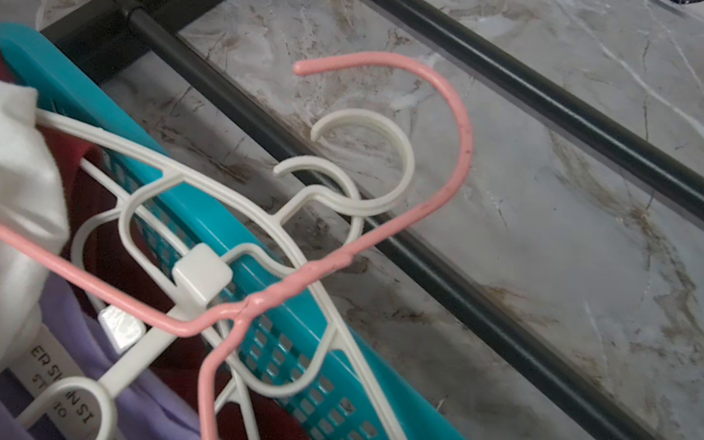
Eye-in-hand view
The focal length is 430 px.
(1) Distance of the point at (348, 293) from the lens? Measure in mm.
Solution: Roughly 274mm from the viewpoint.
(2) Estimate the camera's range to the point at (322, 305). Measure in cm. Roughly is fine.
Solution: 15cm from the camera.
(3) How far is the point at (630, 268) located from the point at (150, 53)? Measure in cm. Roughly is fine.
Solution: approx 37cm
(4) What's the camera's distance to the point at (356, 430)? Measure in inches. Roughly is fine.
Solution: Close to 6in.
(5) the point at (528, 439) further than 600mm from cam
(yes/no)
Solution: No
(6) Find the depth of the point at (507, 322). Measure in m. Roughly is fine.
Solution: About 0.27m from the camera.
